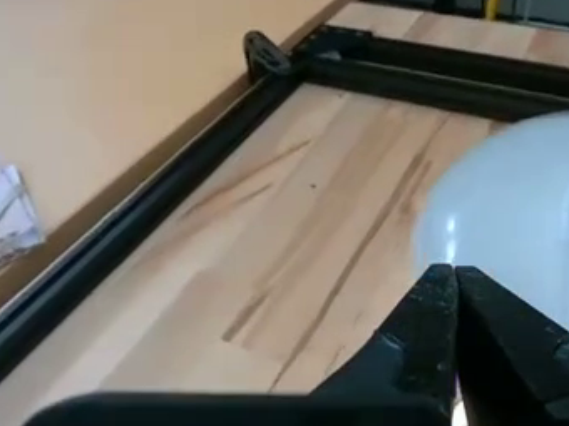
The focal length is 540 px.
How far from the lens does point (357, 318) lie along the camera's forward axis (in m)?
0.314

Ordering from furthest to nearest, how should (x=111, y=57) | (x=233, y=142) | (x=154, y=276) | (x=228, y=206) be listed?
(x=111, y=57), (x=233, y=142), (x=228, y=206), (x=154, y=276)

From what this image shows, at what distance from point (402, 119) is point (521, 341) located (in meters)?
0.401

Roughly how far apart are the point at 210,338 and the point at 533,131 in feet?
0.762

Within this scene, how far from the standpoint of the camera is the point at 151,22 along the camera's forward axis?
68.3cm

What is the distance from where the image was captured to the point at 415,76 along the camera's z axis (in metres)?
0.467

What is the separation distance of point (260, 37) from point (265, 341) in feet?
0.991

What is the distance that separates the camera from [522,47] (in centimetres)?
50.6

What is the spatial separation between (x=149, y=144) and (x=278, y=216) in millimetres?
159

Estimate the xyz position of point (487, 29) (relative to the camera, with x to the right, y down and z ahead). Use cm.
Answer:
(21.6, -19.7, 54.4)

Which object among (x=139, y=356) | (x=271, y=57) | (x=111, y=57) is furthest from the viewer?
(x=111, y=57)

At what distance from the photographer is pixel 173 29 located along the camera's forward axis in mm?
663

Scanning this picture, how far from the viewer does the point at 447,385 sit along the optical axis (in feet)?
0.197

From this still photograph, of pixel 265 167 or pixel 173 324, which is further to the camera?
pixel 265 167

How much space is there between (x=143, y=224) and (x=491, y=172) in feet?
0.963

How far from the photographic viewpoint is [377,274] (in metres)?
0.335

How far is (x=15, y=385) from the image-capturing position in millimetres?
326

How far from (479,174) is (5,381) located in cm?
29.3

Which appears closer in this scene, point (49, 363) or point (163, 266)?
point (49, 363)

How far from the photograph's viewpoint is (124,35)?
66.3cm

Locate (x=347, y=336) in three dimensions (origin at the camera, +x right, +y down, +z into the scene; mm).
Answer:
(36, 70, 307)

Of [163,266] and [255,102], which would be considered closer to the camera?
[163,266]

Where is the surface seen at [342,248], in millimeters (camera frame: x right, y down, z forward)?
(39, 23, 357)
